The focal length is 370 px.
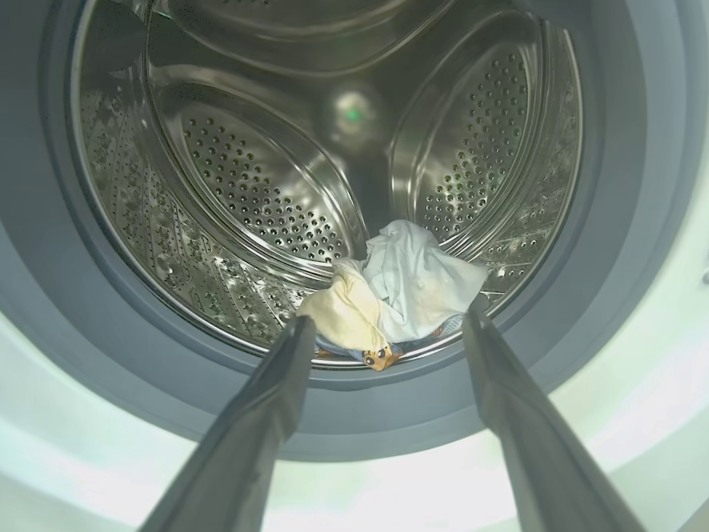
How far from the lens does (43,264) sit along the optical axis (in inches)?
7.16

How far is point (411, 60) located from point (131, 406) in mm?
391

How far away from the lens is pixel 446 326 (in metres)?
0.292

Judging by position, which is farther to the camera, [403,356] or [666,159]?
[403,356]

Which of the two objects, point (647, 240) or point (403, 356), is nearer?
point (647, 240)

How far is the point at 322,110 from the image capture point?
0.428 meters

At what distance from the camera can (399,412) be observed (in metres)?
0.238

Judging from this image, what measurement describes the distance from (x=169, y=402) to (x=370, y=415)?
0.386 feet

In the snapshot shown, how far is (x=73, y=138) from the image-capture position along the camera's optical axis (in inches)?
7.47

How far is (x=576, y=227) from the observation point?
0.608ft

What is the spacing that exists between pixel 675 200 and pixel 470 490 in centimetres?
22.6

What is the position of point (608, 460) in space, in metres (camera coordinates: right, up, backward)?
(0.164, -0.126, -0.220)

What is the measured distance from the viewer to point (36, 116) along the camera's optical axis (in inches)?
6.45

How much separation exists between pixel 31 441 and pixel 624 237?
338 mm

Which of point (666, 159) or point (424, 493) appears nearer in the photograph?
point (666, 159)

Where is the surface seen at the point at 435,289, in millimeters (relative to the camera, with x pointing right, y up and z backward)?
(70, -21, -313)

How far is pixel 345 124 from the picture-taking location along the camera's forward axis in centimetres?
43.7

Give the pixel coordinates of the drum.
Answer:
(255, 189)
